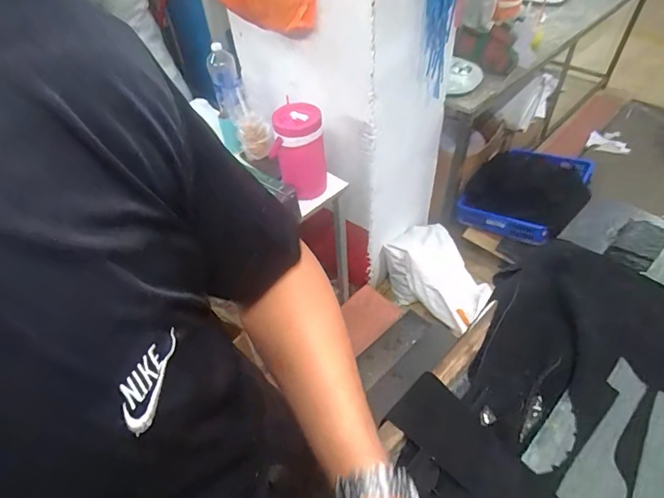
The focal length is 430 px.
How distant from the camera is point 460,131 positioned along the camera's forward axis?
186.6 centimetres

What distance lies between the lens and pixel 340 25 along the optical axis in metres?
1.239

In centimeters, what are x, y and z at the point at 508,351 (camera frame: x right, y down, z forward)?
(25.2, 14.6, 61.2)

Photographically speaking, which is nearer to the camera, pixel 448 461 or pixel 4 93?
pixel 4 93

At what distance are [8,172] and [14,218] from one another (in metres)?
0.018

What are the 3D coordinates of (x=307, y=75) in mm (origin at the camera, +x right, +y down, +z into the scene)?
(-81, -583, 1457)

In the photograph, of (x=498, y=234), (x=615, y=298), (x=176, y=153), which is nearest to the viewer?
(x=176, y=153)

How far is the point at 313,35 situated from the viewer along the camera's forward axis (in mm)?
1318

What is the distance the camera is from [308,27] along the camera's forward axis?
1278 mm

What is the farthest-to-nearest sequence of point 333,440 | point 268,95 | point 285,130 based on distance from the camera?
point 268,95, point 285,130, point 333,440

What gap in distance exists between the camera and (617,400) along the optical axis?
21.15 inches

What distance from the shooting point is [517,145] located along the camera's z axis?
2624mm

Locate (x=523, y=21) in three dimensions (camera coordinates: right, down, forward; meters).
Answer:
(0.800, -0.953, 1.815)

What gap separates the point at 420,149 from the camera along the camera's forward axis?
1.744 m

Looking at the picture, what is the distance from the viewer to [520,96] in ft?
6.953

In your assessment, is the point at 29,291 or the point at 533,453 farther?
the point at 533,453

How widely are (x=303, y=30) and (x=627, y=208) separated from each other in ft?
3.220

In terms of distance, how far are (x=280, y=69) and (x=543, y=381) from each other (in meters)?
1.327

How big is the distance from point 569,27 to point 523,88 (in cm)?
43.7

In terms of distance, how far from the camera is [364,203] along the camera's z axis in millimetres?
1712

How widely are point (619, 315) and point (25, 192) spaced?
0.701m

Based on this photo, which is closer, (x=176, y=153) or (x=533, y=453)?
(x=176, y=153)

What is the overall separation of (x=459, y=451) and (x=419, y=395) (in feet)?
0.266
